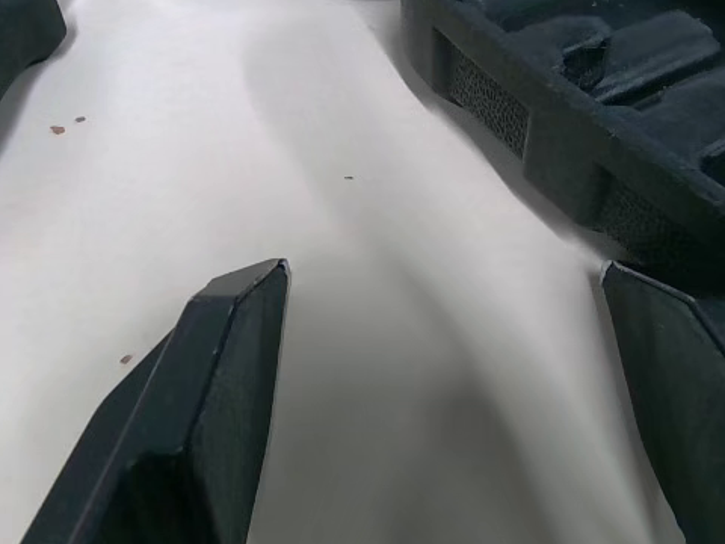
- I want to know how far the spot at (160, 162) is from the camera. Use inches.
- 4.9 inches
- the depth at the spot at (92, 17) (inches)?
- 6.1 inches
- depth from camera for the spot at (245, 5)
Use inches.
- 6.1 inches
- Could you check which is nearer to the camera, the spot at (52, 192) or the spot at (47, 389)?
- the spot at (47, 389)
